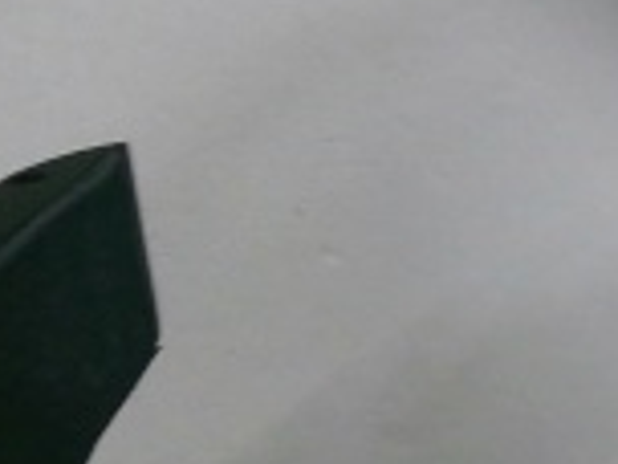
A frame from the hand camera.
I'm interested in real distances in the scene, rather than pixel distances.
Question: Report the point-to-point distance between the point at column 404, row 38 and the point at column 465, row 91.
Answer: 0.7 in

Question: So how far away from us is the point at column 286, row 30 in this picture?
Answer: 6.7 in

Question: Tell me which of the point at column 404, row 38 and the point at column 408, row 409 is more distant from the lens.
Answer: the point at column 404, row 38

Question: Where along the depth axis is the point at column 465, row 91, counting from the camera?
Answer: 6.2 in

Question: Depth of the point at column 111, row 384 from the viewer?
Answer: 3.6 in

